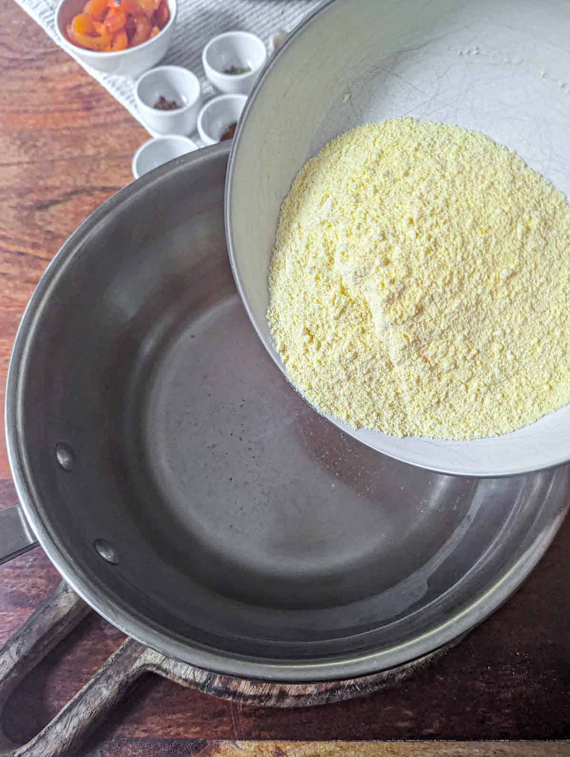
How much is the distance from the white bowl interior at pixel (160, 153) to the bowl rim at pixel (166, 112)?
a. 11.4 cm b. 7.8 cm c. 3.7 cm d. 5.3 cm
c
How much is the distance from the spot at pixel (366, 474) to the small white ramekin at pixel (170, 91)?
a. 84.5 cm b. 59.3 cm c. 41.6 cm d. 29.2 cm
c
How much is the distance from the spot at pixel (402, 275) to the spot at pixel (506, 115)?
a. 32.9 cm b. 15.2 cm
b
